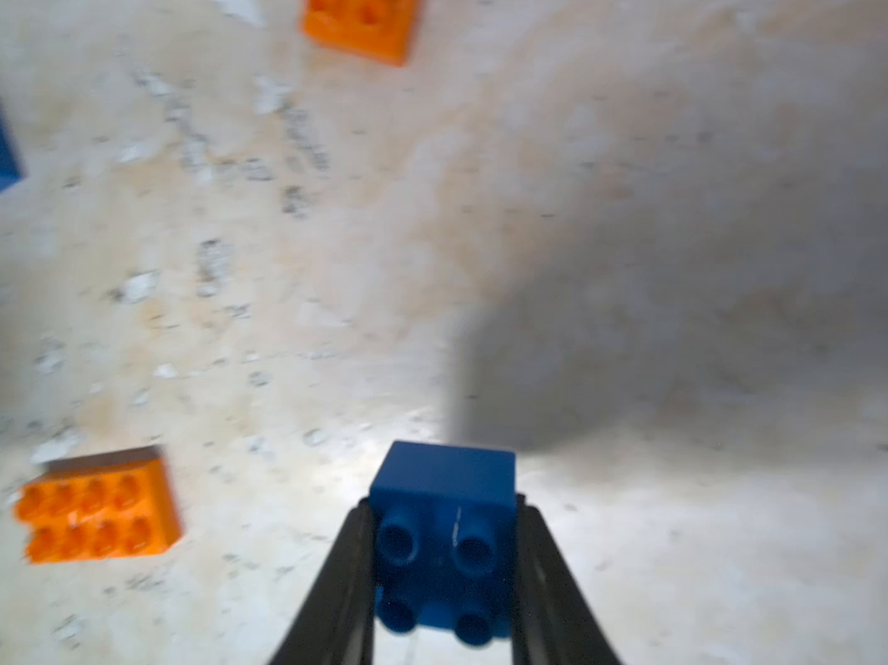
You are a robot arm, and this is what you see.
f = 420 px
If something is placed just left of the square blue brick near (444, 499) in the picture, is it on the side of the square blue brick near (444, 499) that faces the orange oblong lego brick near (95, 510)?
yes
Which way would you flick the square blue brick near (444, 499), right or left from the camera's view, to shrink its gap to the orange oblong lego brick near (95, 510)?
left
